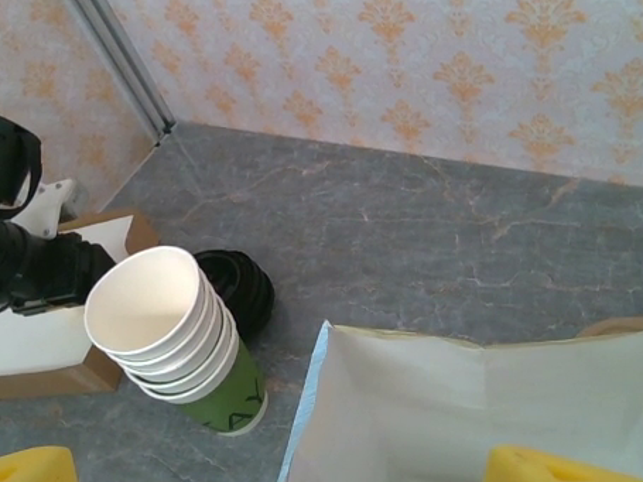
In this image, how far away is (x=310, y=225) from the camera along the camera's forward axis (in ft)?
2.019

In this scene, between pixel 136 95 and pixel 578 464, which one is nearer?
pixel 578 464

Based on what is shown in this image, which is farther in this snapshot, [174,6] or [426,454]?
[174,6]

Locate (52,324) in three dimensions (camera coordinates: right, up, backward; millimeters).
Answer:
(-285, -88, -561)

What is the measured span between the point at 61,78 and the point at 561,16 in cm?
61.4

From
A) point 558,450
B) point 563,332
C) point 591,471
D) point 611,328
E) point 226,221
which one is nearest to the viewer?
point 591,471

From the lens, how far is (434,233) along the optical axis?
22.05 inches

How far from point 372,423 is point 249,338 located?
29.2cm

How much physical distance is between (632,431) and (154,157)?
2.343 ft

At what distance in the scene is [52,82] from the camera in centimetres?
72.8

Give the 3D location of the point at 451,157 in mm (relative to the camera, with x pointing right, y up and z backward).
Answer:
(142, 92, -628)

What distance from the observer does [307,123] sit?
71.6cm

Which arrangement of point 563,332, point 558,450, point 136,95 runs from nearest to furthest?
point 558,450, point 563,332, point 136,95

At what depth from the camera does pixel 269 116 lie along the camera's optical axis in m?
0.744

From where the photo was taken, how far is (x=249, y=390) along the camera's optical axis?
443 mm

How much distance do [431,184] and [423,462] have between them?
14.07 inches

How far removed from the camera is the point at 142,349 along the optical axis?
337 mm

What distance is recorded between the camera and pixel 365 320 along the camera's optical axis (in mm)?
515

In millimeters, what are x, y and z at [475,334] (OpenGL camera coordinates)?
(130, -80, -477)

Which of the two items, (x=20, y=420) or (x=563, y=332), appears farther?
(x=20, y=420)

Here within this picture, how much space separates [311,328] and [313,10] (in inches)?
12.77

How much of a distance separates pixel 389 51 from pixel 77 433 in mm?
490

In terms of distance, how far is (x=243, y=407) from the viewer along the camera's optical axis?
44.4 cm
